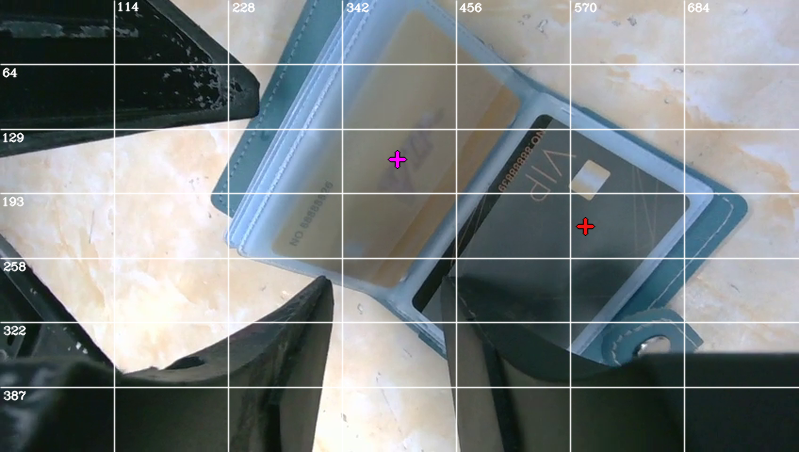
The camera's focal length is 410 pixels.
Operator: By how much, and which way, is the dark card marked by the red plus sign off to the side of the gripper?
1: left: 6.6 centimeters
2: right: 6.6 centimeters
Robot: 2
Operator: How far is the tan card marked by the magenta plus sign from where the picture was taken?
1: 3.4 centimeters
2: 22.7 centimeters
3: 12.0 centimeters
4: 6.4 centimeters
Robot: 3
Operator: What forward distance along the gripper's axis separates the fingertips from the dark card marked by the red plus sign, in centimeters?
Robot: 0.7 centimeters
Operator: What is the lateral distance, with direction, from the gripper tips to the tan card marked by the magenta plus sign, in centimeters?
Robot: right: 0.3 centimeters
